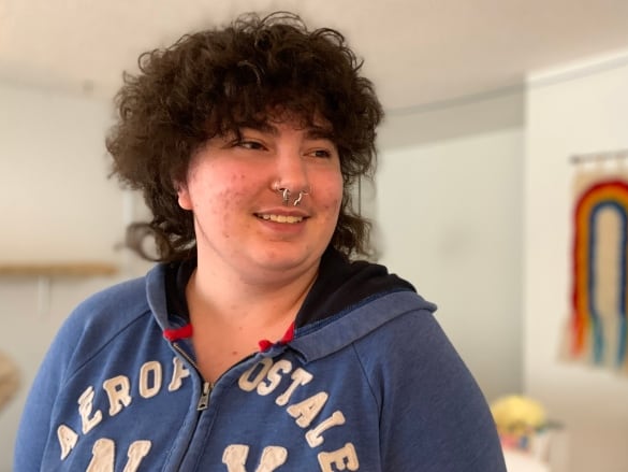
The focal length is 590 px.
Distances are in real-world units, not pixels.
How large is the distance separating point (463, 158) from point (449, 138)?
0.11 m

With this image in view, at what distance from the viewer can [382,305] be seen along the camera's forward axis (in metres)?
0.58

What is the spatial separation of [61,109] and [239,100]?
2107mm

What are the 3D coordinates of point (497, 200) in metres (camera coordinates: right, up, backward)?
(0.79, 0.15, -2.47)

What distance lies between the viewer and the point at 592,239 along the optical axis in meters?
1.92

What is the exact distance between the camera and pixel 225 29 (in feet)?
2.10

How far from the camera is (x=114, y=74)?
7.19ft

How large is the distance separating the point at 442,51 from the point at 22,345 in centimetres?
191

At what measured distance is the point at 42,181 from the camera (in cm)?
240

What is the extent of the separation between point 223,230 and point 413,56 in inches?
60.0

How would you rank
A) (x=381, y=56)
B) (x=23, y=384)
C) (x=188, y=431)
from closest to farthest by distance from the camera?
(x=188, y=431)
(x=381, y=56)
(x=23, y=384)

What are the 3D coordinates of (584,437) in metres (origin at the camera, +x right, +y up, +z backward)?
(0.93, -0.69, -1.96)

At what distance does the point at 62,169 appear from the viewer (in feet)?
8.05

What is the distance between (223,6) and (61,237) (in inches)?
52.4

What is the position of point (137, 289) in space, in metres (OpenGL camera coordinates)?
(-0.21, -0.06, -0.72)

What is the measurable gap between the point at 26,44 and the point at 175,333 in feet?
5.30

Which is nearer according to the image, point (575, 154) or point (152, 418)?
point (152, 418)

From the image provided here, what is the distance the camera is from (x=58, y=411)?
65 centimetres

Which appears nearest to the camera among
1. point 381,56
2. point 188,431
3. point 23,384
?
point 188,431

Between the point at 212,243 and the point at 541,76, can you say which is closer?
the point at 212,243

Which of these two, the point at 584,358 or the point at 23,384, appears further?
the point at 23,384

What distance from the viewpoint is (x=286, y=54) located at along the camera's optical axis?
611 mm

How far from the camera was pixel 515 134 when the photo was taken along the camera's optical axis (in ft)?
7.89
